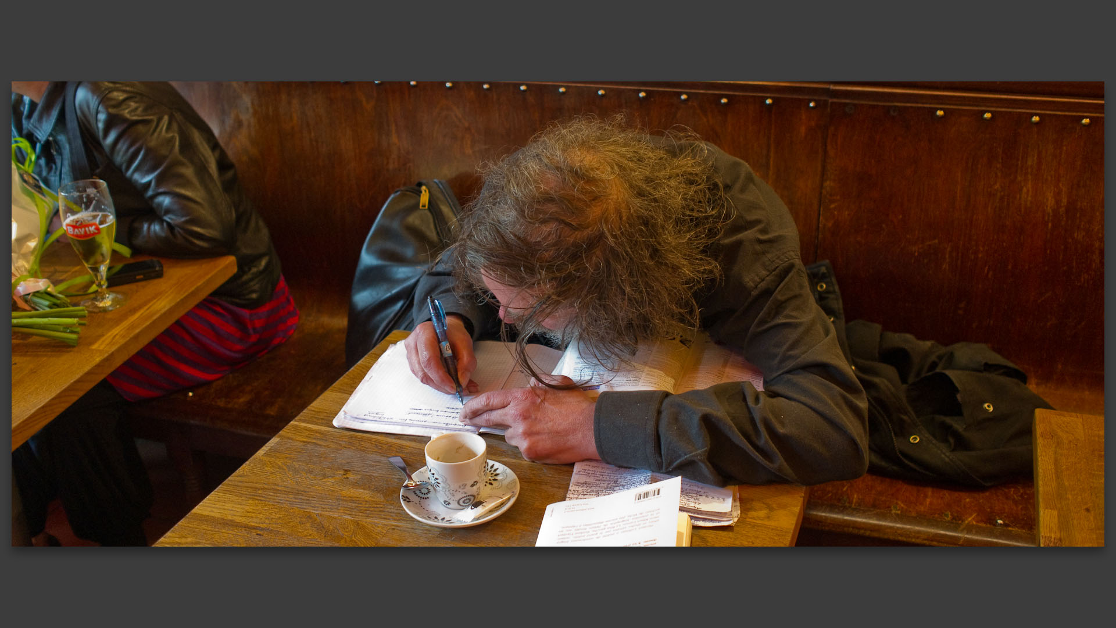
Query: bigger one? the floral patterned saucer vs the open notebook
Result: the open notebook
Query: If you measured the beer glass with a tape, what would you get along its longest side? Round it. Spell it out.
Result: seventeen centimetres
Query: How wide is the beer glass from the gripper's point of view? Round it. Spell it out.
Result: six centimetres
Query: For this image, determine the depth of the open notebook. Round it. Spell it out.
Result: one hundred thirty-nine centimetres
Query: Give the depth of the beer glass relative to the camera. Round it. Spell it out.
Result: one hundred forty-eight centimetres
